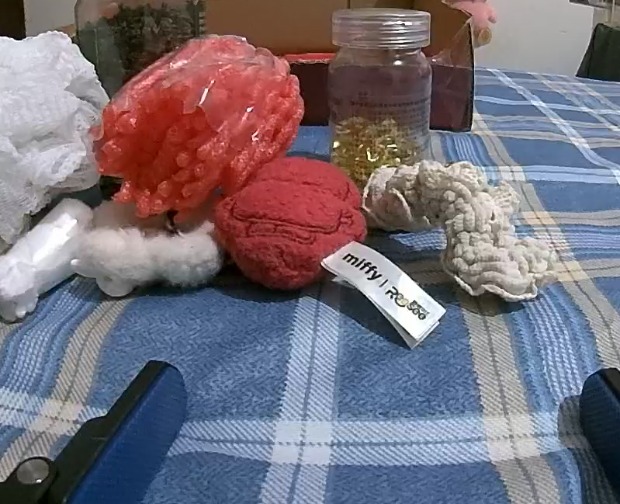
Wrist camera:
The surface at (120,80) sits 16.8 centimeters from the camera.
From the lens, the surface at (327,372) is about 11.8 centimeters away.
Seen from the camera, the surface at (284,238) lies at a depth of 13.2 centimeters.
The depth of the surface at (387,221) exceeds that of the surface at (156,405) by 6.5 centimeters.
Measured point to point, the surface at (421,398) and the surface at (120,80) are 15.4 centimeters apart.
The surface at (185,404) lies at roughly 10.8 centimeters from the camera.
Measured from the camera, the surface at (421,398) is 10.7 centimeters away.
